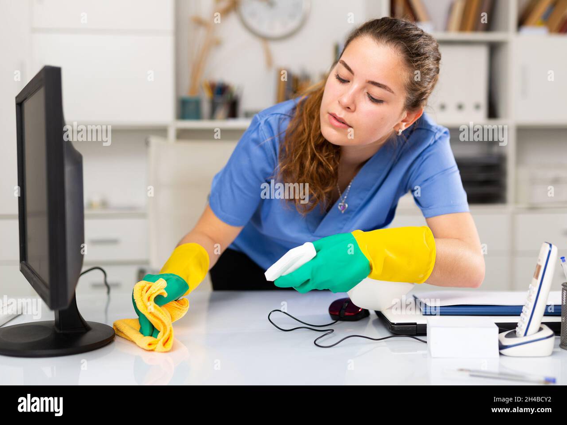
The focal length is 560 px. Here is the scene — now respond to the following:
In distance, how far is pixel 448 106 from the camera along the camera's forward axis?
8.65ft

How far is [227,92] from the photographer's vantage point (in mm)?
2680

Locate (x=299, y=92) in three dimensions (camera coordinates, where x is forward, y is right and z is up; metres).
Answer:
(1.39, 0.04, 0.30)

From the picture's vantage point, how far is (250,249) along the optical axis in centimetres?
150

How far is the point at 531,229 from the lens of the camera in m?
2.57

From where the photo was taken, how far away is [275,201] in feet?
4.20

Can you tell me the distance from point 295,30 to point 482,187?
119 centimetres

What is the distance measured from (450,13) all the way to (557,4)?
1.67 ft

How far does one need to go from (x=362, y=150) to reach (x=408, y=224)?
4.05 ft

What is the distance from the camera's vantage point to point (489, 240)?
2.55m

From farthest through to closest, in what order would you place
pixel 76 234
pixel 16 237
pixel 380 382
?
pixel 16 237
pixel 76 234
pixel 380 382

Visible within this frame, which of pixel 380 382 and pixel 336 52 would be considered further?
pixel 336 52

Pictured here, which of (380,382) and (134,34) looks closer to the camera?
(380,382)

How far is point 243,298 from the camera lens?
119cm

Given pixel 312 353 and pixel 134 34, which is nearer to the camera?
pixel 312 353

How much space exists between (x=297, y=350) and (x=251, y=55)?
2232 mm

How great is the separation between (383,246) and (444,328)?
17 cm

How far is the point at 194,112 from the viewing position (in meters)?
2.65

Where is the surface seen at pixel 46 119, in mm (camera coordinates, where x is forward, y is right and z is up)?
(696, -294, 115)

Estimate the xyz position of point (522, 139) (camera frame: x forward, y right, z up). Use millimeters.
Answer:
(2947, 1257, 385)

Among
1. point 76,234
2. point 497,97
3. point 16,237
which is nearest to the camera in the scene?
point 76,234
